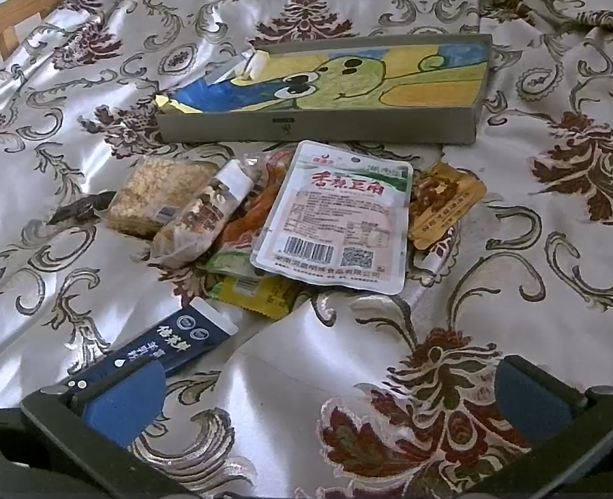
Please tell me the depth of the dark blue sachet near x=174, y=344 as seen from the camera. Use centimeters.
~31.2 centimeters

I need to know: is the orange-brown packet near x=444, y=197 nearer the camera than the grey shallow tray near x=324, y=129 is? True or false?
true

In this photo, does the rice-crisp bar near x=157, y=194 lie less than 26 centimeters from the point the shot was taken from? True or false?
false

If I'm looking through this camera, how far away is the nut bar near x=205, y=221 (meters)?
~0.367 meters

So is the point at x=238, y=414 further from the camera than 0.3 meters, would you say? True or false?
false

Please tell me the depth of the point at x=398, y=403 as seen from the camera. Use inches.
~9.8 inches

